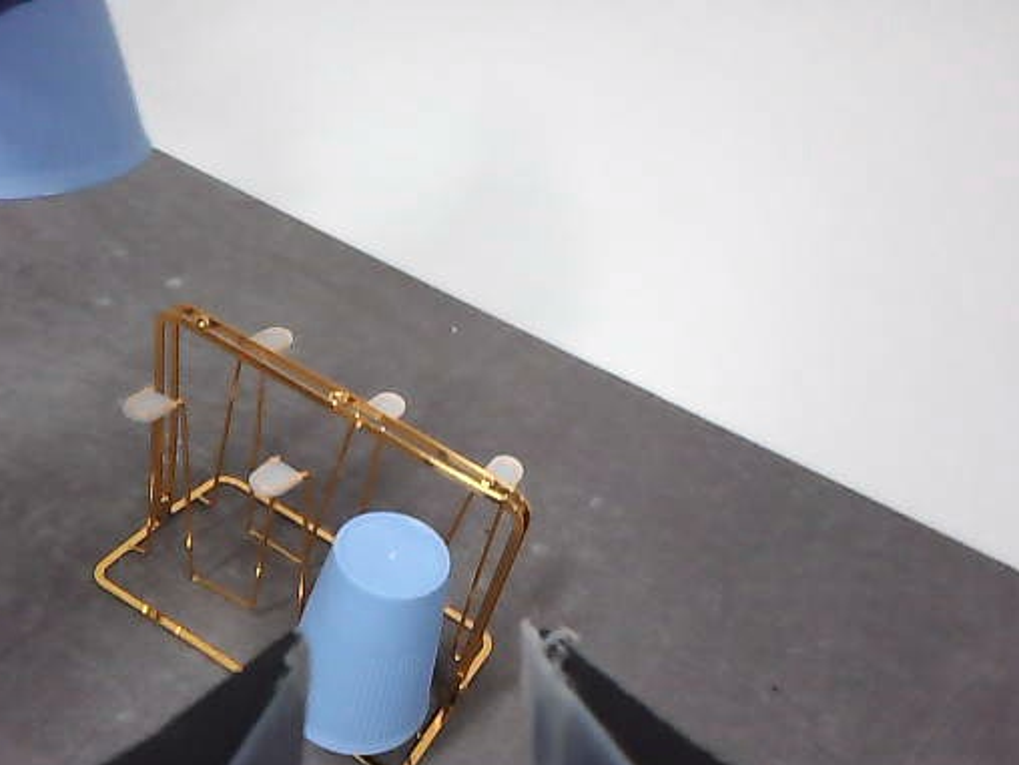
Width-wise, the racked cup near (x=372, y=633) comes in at 0.068 metres.
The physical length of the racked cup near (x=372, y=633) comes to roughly 0.128 metres.
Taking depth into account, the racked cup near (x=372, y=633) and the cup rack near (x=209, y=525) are 0.228 metres apart.
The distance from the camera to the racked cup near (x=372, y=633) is 0.410 metres.
